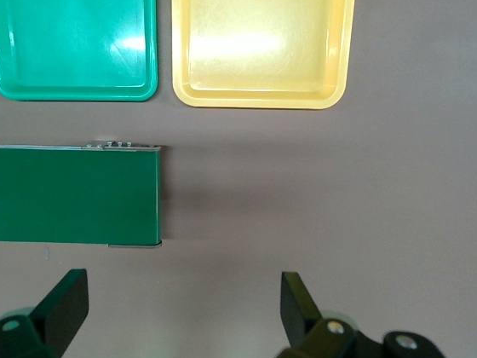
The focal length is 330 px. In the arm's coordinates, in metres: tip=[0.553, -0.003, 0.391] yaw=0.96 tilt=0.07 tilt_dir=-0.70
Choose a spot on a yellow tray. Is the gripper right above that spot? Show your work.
Yellow tray: pixel (262, 31)
Going straight down, the gripper lands at: (201, 150)
Gap right in the picture ≈ 0.099 m
Gap up in the picture ≈ 0.189 m
Picture right, in the arm's axes = (cos(yaw), sin(yaw)) = (cos(0.96), sin(0.96)) = (0.574, 0.819)
Picture up, in the arm's axes = (-sin(yaw), cos(yaw)) = (-0.819, 0.574)
Move = gap right × picture right + gap up × picture up = 0.099 × (0.574, 0.819) + 0.189 × (-0.819, 0.574) = (-0.098, 0.190) m
New position = tip + move = (0.553, -0.003) + (-0.098, 0.190) = (0.455, 0.187) m
Length of the move = √((-0.098)² + 0.190²) = 0.214 m
Lined up (within 0.02 m)? 0.214 ≥ 0.02, so no
